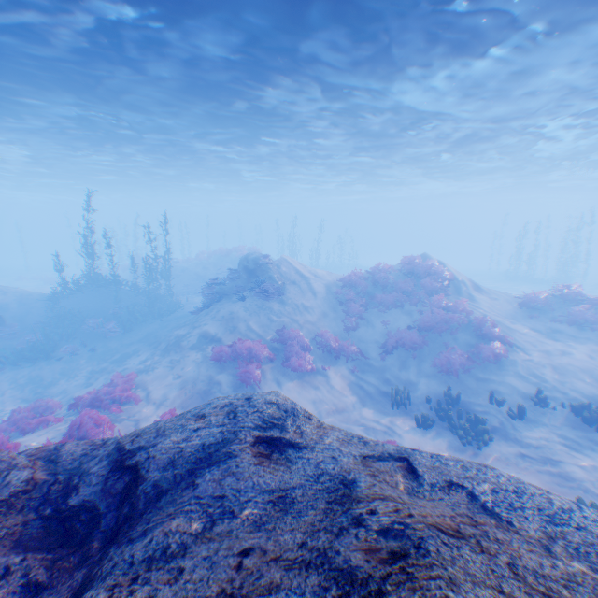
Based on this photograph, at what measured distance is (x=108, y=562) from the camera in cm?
306

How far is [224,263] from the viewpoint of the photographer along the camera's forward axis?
3138 centimetres

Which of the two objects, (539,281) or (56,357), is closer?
(56,357)

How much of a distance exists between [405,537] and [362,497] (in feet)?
2.42

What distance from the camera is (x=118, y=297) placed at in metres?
21.0

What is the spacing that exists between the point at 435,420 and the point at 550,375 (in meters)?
5.16

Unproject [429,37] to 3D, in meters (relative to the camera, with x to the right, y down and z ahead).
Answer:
(4.53, -9.08, 10.39)

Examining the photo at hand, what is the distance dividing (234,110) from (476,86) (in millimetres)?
12225

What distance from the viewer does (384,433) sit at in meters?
10.7

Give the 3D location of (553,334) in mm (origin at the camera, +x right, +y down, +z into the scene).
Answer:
(12574, 1776, 14766)

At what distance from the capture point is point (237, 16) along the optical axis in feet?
30.6

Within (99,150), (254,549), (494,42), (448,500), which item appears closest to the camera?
(254,549)

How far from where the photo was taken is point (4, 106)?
16.0m

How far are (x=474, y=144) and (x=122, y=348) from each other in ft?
94.6

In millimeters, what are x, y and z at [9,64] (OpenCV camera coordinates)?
(-11576, -9407, 11969)

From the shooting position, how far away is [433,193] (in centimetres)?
5447

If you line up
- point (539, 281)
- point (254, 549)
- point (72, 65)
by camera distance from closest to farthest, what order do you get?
point (254, 549) < point (72, 65) < point (539, 281)

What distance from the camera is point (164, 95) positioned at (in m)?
14.8

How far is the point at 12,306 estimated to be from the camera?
65.0 ft

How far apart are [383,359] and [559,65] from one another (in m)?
14.3

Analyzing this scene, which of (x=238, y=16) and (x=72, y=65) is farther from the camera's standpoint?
(x=72, y=65)

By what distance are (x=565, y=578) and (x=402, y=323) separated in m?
13.7
